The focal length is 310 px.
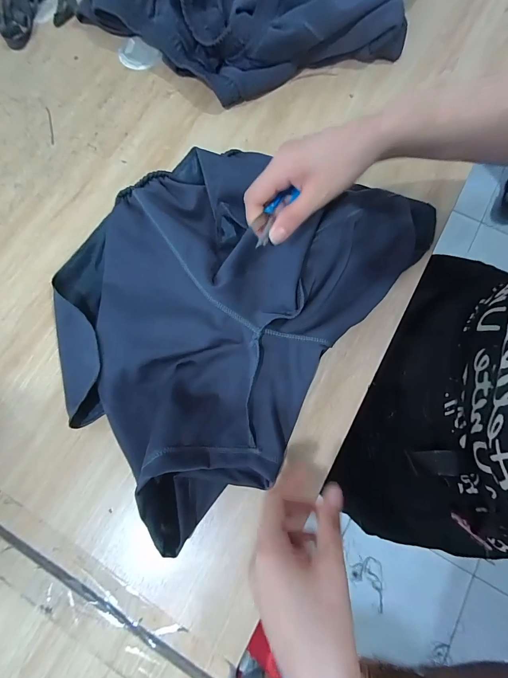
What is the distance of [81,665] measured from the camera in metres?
0.286

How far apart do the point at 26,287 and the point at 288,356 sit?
322 millimetres

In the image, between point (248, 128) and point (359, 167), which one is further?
point (248, 128)

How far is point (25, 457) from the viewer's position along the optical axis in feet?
1.093

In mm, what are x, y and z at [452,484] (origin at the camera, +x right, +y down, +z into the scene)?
(206, 151, 323)

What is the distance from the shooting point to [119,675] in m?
0.285

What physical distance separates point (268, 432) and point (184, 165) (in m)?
0.308

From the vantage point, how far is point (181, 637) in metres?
0.292

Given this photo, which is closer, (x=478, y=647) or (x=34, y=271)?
(x=34, y=271)

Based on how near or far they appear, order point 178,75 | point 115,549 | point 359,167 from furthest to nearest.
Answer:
point 178,75 → point 115,549 → point 359,167

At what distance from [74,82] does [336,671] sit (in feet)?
2.293

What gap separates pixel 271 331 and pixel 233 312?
44 mm

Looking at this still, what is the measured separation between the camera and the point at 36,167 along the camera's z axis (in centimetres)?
42.2

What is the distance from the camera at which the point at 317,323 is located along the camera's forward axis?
13.03 inches

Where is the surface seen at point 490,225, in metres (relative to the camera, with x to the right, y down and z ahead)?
(0.942, -0.451, 1.244)

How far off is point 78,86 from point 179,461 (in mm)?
536

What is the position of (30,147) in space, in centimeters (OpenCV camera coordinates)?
(-30.6, -26.1, 42.8)

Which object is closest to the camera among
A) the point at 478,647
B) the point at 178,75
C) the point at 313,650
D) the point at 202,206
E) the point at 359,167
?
the point at 313,650

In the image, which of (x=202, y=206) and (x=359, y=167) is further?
(x=202, y=206)

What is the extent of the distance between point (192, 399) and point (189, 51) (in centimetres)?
47.0

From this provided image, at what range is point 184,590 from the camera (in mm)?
301

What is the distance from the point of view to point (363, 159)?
0.854 ft

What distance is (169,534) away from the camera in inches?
11.48
